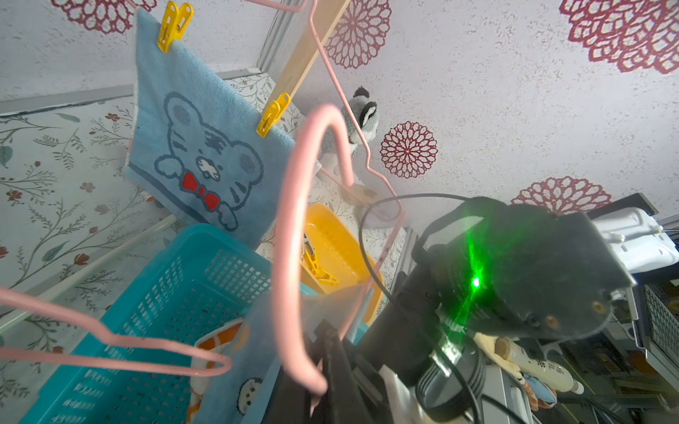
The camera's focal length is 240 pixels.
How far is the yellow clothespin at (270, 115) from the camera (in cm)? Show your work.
Actual size: about 5.5 cm
Edge pixels: (258, 133), (287, 94)
Apparent size = sqrt((287 - 258)^2 + (133 - 94)^2) = 49 px
Distance from the camera = focal length * actual size / apparent size = 240 * 5.5 / 49 = 26.9 cm
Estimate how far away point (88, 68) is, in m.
0.42
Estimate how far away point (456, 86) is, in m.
0.61
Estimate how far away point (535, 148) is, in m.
0.60
